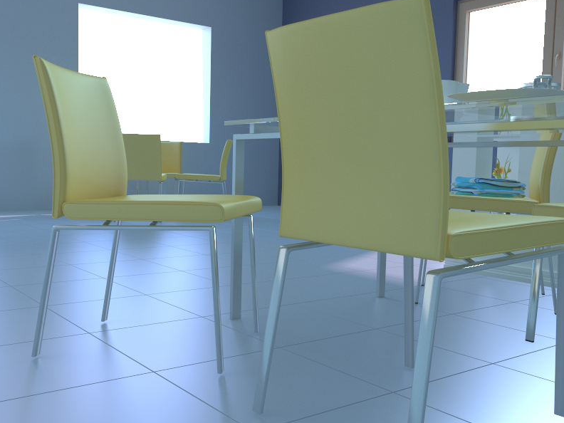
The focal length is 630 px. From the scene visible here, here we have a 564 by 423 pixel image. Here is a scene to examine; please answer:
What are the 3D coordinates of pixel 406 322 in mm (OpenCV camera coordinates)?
(287, 257, 1454)

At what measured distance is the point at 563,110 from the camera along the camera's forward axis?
1174 mm

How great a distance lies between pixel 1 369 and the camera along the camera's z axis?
1391 mm

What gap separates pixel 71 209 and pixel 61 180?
7 cm

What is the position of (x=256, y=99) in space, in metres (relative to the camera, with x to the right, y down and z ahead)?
(-0.30, -1.31, 7.38)

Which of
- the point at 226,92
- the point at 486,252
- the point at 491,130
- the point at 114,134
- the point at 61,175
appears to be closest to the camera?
the point at 486,252

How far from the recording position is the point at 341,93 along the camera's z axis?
99 centimetres

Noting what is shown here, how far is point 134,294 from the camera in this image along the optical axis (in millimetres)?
2229

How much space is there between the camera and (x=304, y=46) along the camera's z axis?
3.36ft

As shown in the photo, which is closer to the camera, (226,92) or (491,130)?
(491,130)

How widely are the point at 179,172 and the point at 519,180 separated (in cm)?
427

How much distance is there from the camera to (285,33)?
1.05 metres

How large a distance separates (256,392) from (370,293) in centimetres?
123

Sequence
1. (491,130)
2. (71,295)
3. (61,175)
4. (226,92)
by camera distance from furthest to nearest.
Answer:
(226,92) > (71,295) > (61,175) > (491,130)

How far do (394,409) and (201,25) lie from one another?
20.5 ft

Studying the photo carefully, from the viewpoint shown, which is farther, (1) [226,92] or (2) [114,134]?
(1) [226,92]

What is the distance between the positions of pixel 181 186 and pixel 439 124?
225 inches

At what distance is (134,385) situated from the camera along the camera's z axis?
1.31m

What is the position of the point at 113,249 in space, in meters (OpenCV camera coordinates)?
(-0.48, 0.11, 1.79)

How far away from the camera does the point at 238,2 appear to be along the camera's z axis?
715 cm

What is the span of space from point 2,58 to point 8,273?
3.75m

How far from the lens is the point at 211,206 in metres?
1.36

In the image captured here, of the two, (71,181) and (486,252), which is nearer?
(486,252)
